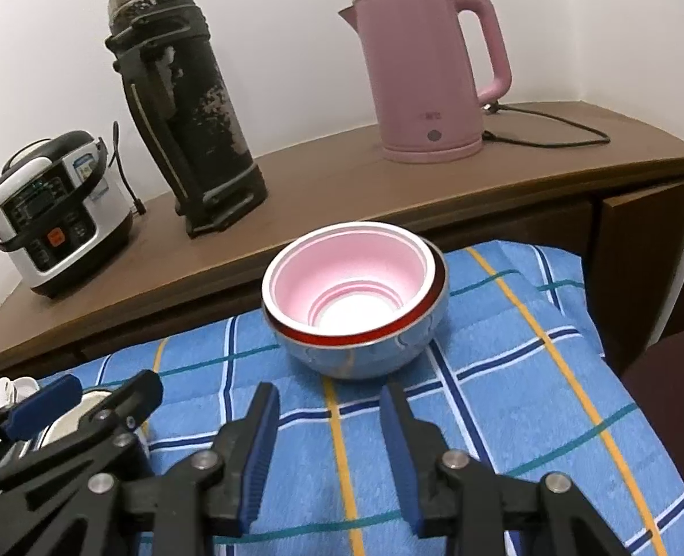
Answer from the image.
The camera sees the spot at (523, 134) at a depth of 44.8 centimeters.
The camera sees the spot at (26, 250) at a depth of 32.5 centimeters.
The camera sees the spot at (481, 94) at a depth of 39.6 centimeters.
